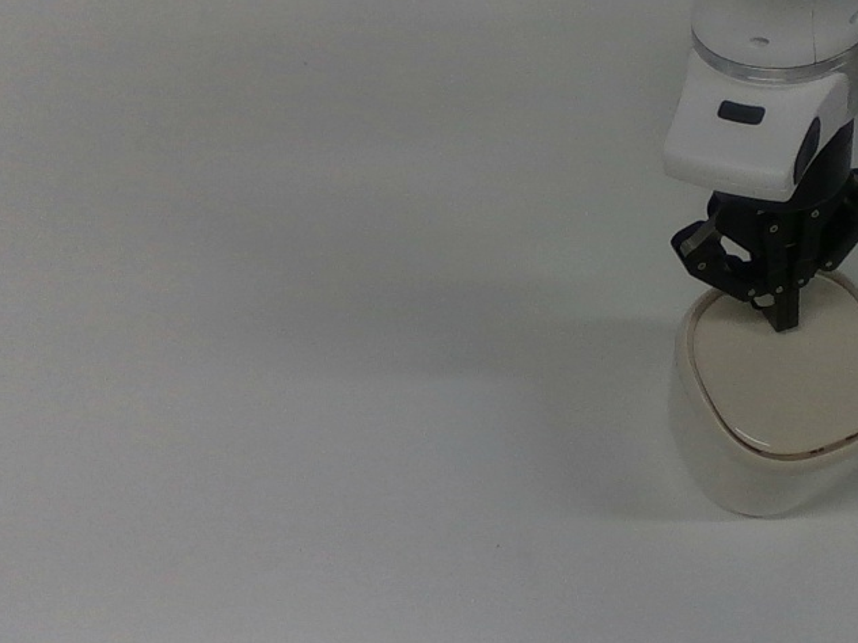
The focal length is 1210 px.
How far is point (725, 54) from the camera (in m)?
0.569
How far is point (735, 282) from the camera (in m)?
0.697
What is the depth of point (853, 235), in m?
0.704
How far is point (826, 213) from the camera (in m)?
0.671
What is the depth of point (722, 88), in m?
0.571
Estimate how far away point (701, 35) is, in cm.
58.0
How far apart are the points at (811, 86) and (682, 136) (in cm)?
6.4
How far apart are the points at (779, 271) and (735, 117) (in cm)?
15.7
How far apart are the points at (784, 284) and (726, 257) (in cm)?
3.8
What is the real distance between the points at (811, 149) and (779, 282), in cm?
15.4
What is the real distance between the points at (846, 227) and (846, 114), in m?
0.124
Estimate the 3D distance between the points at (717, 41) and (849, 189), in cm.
15.4
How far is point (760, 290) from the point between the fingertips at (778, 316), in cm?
4.3
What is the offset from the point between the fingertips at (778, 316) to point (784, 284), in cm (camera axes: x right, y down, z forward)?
-0.4, -2.1, -4.2
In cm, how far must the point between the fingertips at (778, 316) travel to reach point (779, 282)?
4.9
